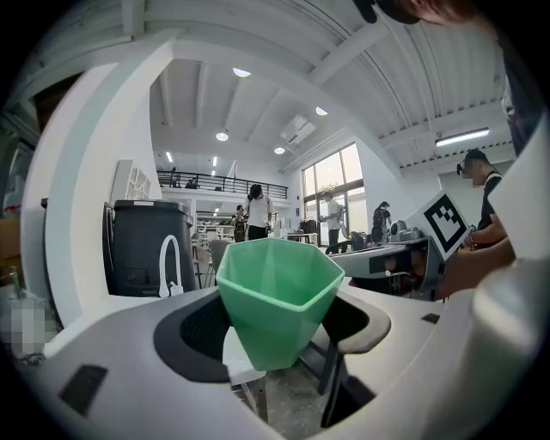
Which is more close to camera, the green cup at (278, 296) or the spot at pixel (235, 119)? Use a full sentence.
The nearer to the camera, of the green cup at (278, 296) and the spot at pixel (235, 119), is the green cup at (278, 296).

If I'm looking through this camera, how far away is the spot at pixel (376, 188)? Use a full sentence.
Judging by eye, the spot at pixel (376, 188) is 11.3 feet from the camera.

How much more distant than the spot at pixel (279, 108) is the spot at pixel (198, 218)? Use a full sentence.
The spot at pixel (198, 218) is more remote from the camera than the spot at pixel (279, 108) by 5.1 feet.

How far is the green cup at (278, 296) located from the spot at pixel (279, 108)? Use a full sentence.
The Euclidean distance from the green cup at (278, 296) to the spot at pixel (279, 108) measures 18.2 feet.

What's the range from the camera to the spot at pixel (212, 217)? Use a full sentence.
Relative to the camera, the spot at pixel (212, 217) sits at a depth of 18.7 feet.

